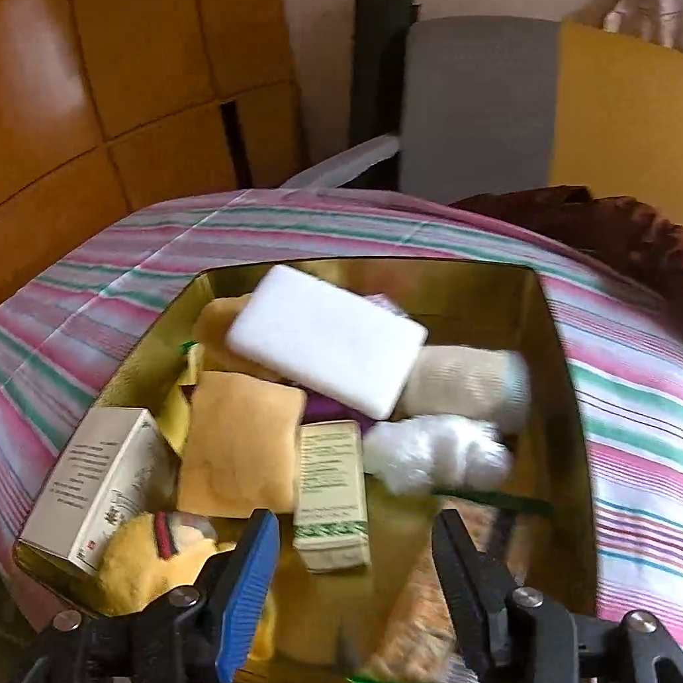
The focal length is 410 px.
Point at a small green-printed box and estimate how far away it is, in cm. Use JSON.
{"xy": [331, 490], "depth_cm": 17.7}
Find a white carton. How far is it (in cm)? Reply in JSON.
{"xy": [94, 484], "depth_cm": 17.0}
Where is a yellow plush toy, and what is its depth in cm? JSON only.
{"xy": [151, 556], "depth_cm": 13.9}
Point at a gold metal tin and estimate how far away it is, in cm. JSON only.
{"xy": [568, 411], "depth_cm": 18.3}
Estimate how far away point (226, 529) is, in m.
0.180
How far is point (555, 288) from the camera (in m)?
0.337
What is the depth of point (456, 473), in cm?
18.7
